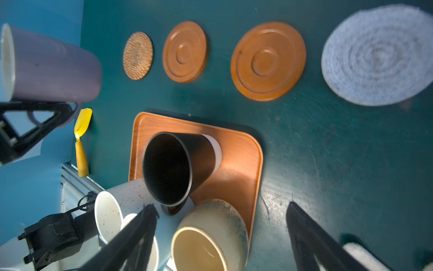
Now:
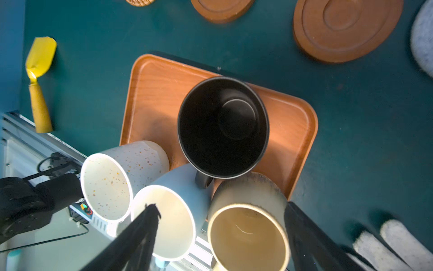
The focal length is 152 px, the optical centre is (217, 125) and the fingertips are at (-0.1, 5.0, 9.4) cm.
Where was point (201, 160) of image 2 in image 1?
[160, 192]
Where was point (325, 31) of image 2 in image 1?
[255, 78]
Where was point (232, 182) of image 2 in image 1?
[197, 207]
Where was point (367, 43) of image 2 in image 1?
[288, 81]
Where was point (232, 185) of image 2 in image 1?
[196, 210]
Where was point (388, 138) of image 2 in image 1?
[328, 159]
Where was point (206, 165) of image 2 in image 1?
[163, 195]
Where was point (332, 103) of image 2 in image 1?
[275, 132]
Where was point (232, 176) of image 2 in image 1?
[177, 202]
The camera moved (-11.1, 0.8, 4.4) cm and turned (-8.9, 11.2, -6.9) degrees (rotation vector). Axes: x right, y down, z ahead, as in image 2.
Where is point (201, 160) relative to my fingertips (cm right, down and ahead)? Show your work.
Match in image 1: (160, 192)
Lens distortion: small
Corrected for the turn = (160, 192) rotated by (8.9, -11.2, 6.9) degrees = (120, 161)
Disparity in x = 120 − 201 = -81 px
Pixels from centre = 120 − 217 = -97 px
Depth = (focal length × move right − pixels from centre × move ahead) ÷ disparity = (152 × (-11.1) − (-97) × 4.4) ÷ (-81) = (-1687.2 − (-426.8)) ÷ (-81) = -1260.4 ÷ (-81) = 15.6 cm
Right of the camera ≈ -1.7 cm
Down from the camera ≈ 3.4 cm
Offset = (right, down, depth) − fingertips = (-1.7, 3.4, 15.6) − (-0.1, 5.0, 9.4) = (-1.6, -1.6, 6.2) cm
Would closing now pinch that exact spot? no
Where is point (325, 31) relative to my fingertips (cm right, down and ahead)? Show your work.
Match in image 1: (255, 78)
Lens distortion: small
Corrected for the turn = (255, 78) rotated by (8.9, -11.2, 6.9) degrees = (233, 56)
Disparity in x = 233 − 325 = -92 px
Pixels from centre = 233 − 217 = 16 px
Depth = (focal length × move right − pixels from centre × move ahead) ÷ disparity = (152 × (-11.1) − 16 × 4.4) ÷ (-92) = (-1687.2 − 70.4) ÷ (-92) = -1757.6 ÷ (-92) = 19.1 cm
Right of the camera ≈ 13.5 cm
Down from the camera ≈ -11.0 cm
Offset = (right, down, depth) − fingertips = (13.5, -11.0, 19.1) − (-0.1, 5.0, 9.4) = (13.6, -16.0, 9.7) cm
Would closing now pinch that exact spot? no
